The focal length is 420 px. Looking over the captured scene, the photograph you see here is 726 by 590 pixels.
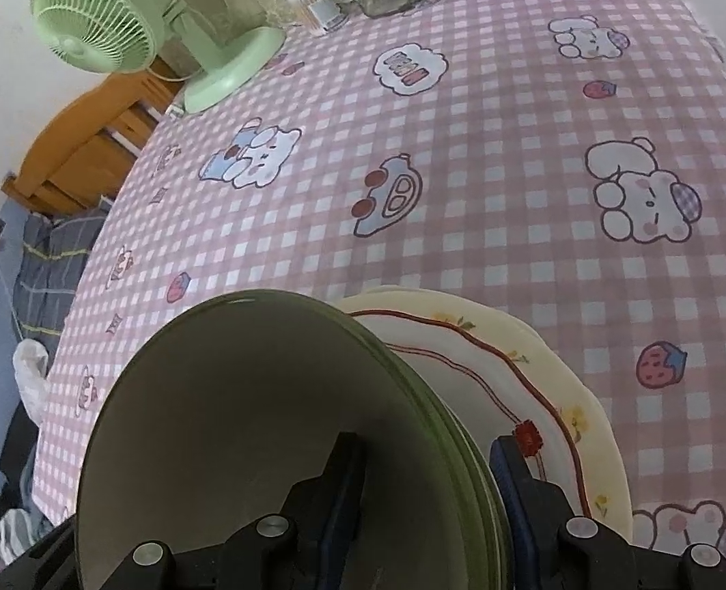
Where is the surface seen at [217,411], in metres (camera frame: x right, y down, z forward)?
(-0.048, 0.036, 0.127)

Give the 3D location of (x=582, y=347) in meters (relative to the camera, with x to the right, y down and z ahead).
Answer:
(0.101, 0.023, 0.176)

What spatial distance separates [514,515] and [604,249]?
163 mm

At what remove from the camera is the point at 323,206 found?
29.7 centimetres

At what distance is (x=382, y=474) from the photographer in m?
0.108

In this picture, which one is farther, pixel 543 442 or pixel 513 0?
pixel 513 0

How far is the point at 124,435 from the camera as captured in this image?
0.116 meters

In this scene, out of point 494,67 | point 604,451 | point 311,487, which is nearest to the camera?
point 311,487

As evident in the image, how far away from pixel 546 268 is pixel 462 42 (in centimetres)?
25.2

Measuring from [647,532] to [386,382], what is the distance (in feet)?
0.486

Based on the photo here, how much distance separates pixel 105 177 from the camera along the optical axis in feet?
3.140

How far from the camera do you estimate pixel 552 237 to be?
207mm

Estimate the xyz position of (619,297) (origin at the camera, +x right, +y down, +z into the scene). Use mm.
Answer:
(123, -1, 177)

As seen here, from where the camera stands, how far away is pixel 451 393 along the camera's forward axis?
5.87 inches

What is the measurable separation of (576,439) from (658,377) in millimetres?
72

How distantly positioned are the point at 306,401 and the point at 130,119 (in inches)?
35.05

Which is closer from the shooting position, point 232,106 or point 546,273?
point 546,273

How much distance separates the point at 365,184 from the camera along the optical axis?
288 millimetres

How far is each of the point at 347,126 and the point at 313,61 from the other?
0.164 m

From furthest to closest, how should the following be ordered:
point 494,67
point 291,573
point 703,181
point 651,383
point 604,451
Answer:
point 494,67 → point 703,181 → point 651,383 → point 604,451 → point 291,573

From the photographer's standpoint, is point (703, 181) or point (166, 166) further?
point (166, 166)

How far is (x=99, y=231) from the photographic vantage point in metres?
0.986

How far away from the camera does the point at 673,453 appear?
0.443 feet
